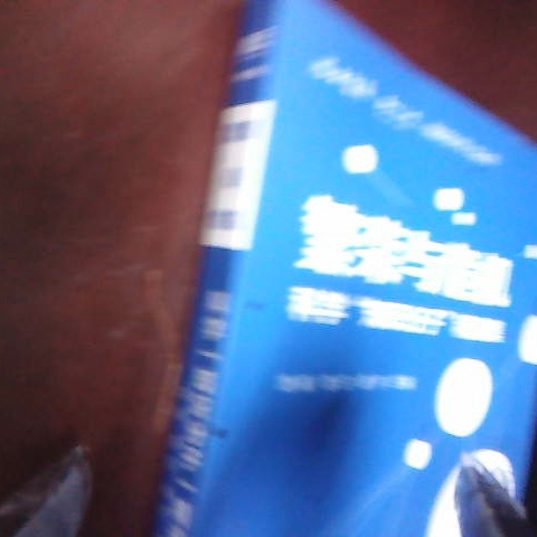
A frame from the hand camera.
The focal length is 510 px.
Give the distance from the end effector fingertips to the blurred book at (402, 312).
0.074 metres
